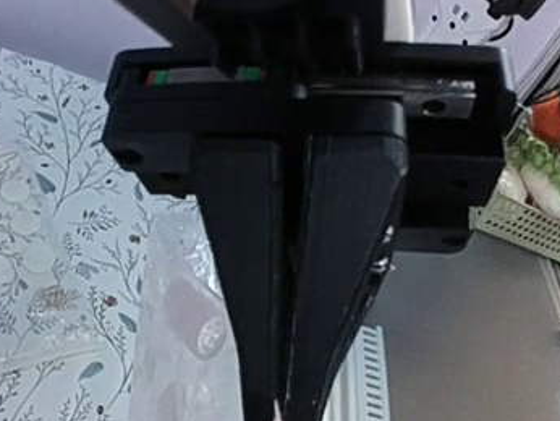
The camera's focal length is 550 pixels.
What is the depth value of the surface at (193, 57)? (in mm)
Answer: About 127 mm.
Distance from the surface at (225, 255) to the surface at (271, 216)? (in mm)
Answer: About 13 mm.
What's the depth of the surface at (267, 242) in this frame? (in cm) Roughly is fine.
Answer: About 11 cm.
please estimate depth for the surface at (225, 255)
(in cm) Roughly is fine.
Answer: About 12 cm.
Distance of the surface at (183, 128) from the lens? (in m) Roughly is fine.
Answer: About 0.12 m.
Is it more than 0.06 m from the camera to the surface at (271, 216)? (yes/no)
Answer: Yes.
